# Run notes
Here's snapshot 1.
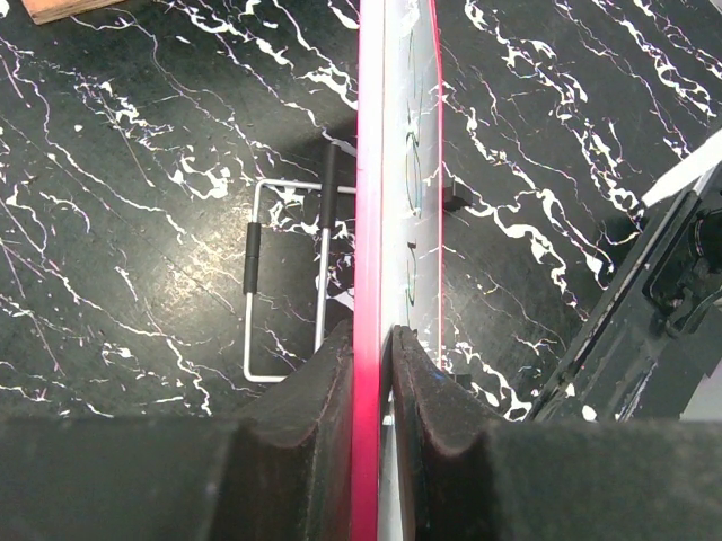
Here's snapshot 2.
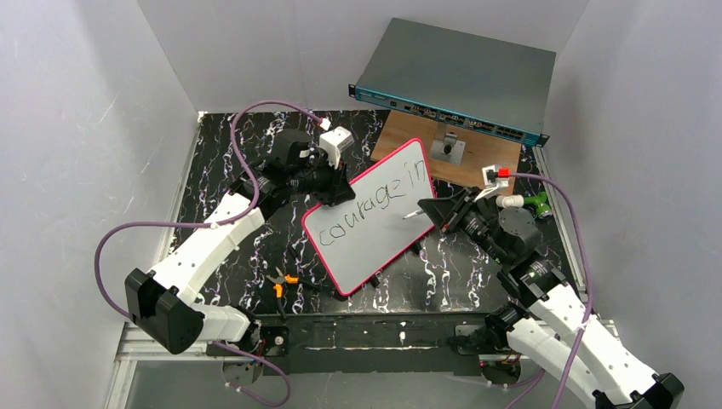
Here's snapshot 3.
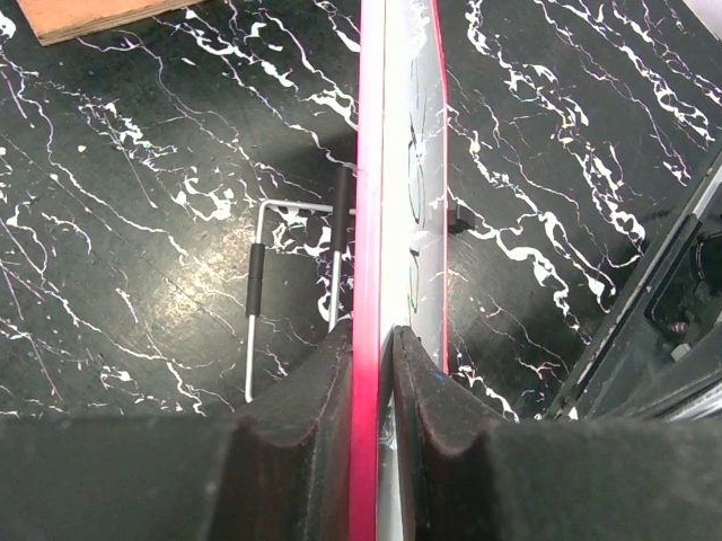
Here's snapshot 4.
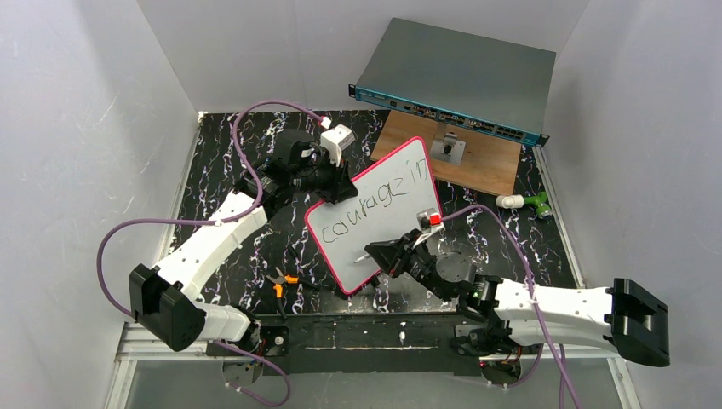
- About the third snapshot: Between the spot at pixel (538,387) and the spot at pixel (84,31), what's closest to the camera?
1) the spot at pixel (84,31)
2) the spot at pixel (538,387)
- 1
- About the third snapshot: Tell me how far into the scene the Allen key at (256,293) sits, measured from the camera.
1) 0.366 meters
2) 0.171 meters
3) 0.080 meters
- 1
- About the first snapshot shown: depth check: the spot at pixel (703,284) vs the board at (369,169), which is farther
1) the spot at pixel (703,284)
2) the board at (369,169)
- 1
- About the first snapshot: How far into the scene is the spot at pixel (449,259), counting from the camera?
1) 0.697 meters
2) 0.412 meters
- 2
